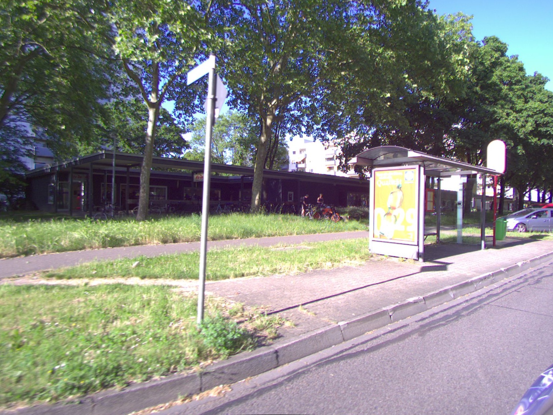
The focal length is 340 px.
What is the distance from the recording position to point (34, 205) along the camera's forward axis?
1301 inches

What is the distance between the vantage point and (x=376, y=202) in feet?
29.8

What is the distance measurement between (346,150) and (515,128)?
38.4 feet

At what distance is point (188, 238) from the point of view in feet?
34.9

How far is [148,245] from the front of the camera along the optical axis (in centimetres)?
919

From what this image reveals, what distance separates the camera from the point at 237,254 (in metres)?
7.82

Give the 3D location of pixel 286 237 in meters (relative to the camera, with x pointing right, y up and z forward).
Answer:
(0.34, -1.00, 12.08)

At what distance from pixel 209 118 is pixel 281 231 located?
9.55 meters

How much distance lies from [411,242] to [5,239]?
9511 millimetres

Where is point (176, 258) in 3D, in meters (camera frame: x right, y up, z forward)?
(-2.04, -1.00, 7.03)

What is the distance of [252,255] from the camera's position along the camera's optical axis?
24.8 feet

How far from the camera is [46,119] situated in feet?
100

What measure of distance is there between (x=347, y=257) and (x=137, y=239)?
5945mm

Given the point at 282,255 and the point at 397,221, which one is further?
the point at 397,221

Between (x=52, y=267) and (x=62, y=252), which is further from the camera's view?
(x=62, y=252)

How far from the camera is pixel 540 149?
32.6 m

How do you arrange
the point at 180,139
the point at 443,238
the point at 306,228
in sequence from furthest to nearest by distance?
the point at 180,139 > the point at 306,228 > the point at 443,238

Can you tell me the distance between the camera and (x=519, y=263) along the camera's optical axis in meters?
8.37

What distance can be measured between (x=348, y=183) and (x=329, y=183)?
10.3 feet

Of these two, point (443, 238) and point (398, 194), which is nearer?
point (398, 194)

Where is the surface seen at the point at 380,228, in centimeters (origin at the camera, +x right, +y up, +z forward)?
(274, -54, 906)

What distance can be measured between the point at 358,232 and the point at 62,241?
428 inches

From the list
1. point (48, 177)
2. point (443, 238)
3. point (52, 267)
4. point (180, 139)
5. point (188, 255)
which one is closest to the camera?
point (52, 267)
